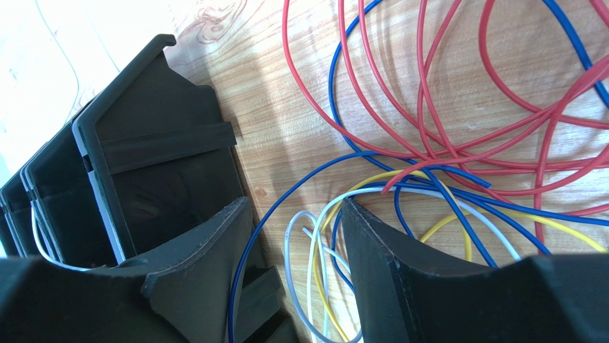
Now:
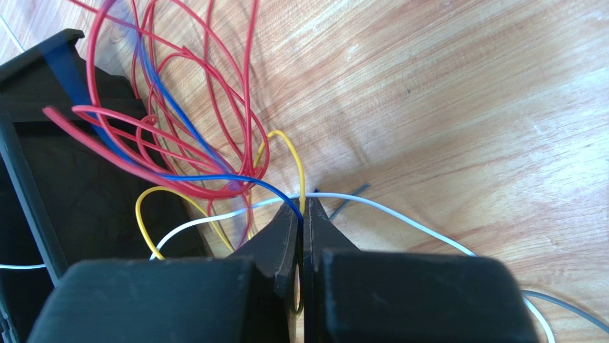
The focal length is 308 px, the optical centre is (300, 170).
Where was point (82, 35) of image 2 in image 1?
[173, 42]
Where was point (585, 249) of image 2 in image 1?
out of view
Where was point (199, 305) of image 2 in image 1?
on the gripper
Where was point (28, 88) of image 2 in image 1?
[122, 125]
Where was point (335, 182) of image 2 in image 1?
hidden
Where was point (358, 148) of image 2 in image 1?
hidden
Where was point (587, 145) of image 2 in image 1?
out of view
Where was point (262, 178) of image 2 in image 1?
hidden
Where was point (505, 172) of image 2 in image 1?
out of view
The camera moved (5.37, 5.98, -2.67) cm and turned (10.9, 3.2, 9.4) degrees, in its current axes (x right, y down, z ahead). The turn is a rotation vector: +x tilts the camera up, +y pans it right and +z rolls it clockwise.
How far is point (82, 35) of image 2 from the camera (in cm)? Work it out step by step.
In image 1: (173, 42)
Lens distortion: small
Without the rotation = (173, 42) rotated by (-10.9, -3.2, -9.4) degrees = (145, 127)
Shift in y = 127 - 35 = 92 px
Pixels from centre = 127 - 170 = -43 px
Depth = (focal length · move down - pixels from centre · move ahead) / shift = (308 · 5.98 - (-43) · (-2.67)) / 92 = (1841.84 - 114.81) / 92 = 1727.03 / 92 = 18.8 cm
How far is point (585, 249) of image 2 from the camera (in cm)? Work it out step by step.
In image 1: out of view, so can't triangulate
Estimated depth ≈ 10.5 cm
